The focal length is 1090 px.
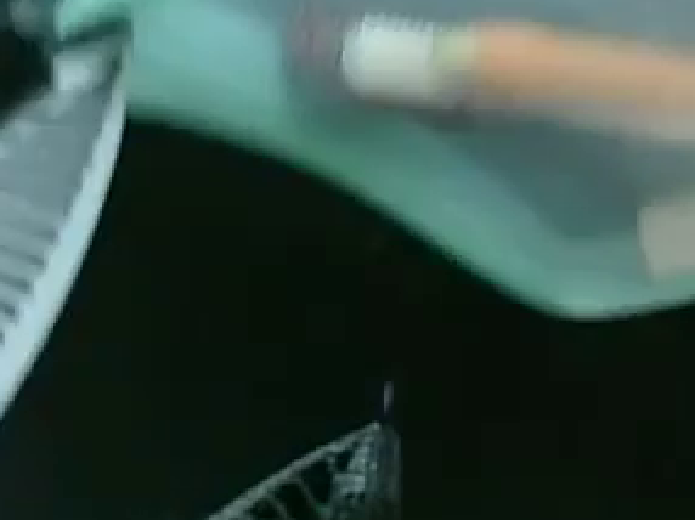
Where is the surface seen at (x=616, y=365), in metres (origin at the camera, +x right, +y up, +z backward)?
(0.079, -0.031, -0.316)

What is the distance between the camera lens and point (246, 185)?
1.142 feet

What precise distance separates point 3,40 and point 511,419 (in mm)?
194

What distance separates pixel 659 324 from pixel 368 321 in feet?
0.288

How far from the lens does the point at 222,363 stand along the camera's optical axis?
34.2cm

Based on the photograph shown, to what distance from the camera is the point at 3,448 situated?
0.349m

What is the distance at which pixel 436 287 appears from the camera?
33.2 cm

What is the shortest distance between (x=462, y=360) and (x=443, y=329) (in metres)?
0.011

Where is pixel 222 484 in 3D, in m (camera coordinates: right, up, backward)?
(-0.038, -0.068, -0.335)

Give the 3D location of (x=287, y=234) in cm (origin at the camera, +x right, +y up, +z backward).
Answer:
(-1.8, 0.8, -34.4)

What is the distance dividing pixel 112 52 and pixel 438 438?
18.2cm

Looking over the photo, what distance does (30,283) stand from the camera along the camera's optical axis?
15.0cm

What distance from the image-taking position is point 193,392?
1.123 feet

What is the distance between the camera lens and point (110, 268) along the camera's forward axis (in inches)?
13.89

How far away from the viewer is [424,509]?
1.055 feet

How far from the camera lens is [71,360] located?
0.351m
